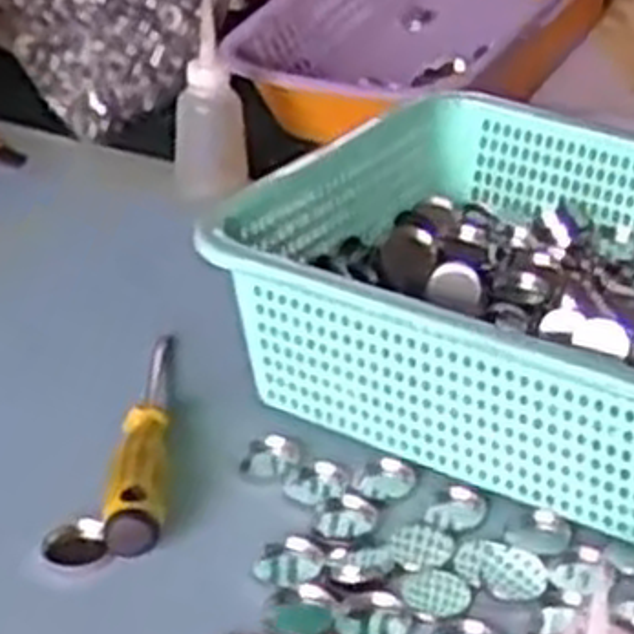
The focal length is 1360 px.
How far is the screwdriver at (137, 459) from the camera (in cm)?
71.2
